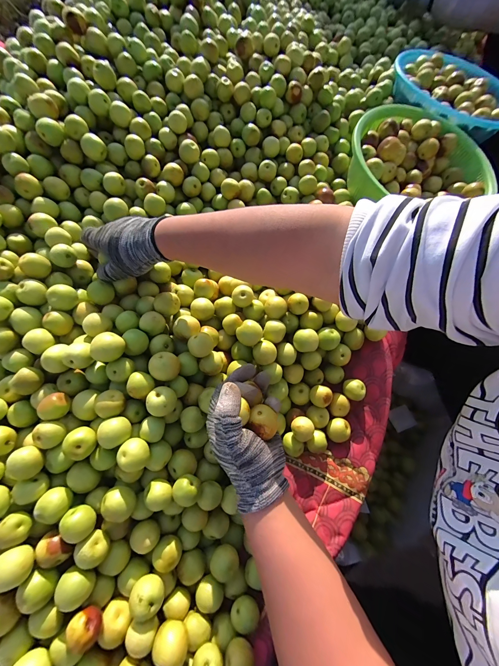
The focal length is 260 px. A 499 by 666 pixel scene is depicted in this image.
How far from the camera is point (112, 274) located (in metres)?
0.349

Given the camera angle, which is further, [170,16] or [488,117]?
[170,16]

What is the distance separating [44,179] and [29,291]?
20.2cm

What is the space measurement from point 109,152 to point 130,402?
16.40 inches

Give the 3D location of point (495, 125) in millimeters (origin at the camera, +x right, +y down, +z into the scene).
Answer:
(471, -396, 496)

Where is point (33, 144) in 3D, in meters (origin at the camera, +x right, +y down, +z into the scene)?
(-0.339, -0.296, 0.407)

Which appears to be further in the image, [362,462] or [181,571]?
[362,462]

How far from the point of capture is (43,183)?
40.6 cm

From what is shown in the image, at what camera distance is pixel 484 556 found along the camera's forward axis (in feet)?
0.652

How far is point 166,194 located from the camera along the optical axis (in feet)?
1.473

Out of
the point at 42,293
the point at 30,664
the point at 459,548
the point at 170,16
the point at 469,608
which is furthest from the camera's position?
the point at 170,16

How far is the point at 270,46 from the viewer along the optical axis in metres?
0.550

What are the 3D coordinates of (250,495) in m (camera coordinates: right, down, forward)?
(0.001, 0.153, 0.245)

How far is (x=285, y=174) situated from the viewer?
517 millimetres

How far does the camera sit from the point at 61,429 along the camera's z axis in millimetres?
298

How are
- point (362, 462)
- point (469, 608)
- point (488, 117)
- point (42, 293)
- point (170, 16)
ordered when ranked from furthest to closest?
1. point (170, 16)
2. point (488, 117)
3. point (362, 462)
4. point (42, 293)
5. point (469, 608)

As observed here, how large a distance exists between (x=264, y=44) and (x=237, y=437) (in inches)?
30.97

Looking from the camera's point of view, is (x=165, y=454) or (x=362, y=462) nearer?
(x=165, y=454)

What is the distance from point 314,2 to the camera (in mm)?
852

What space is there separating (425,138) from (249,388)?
574mm

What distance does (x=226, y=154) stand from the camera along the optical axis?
1.642 feet

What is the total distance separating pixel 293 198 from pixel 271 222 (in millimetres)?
305

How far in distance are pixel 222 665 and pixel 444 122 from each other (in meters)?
0.873
